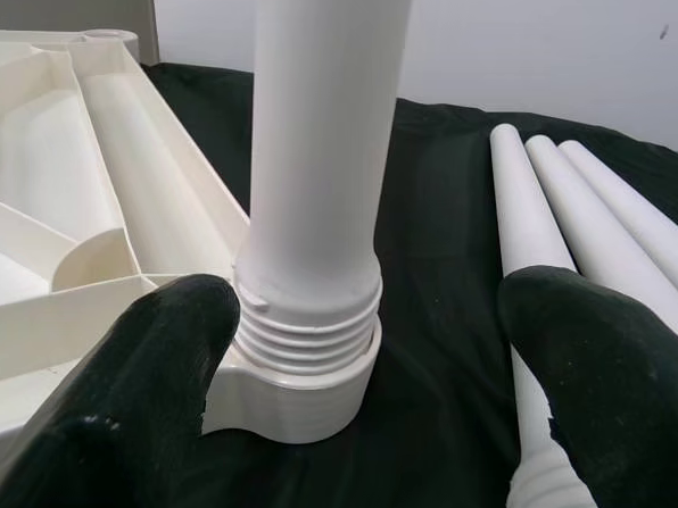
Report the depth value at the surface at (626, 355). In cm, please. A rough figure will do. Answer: 7
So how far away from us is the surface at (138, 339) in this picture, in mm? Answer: 67
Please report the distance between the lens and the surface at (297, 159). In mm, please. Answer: 99
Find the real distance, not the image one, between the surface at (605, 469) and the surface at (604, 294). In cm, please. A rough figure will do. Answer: 3
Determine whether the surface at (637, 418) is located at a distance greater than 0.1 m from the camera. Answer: No
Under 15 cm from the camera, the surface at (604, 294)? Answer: Yes
